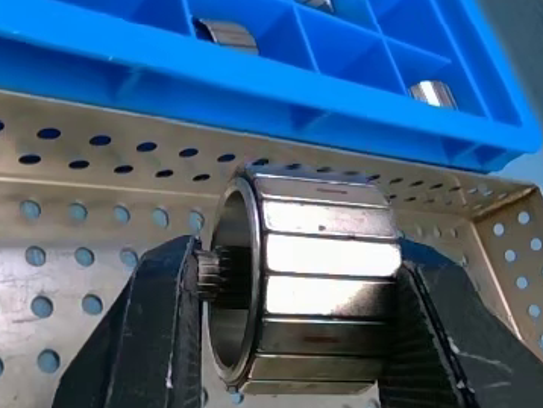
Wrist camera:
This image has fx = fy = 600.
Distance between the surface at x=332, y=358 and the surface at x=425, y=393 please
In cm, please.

Somewhere around 1.6 cm.

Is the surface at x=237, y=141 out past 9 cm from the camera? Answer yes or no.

yes

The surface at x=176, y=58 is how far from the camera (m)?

It's about 0.148 m away.

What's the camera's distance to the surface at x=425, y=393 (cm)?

I'd say 7.5 cm.

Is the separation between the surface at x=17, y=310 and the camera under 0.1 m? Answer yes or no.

no

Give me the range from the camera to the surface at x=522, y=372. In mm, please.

Looks like 70 mm.

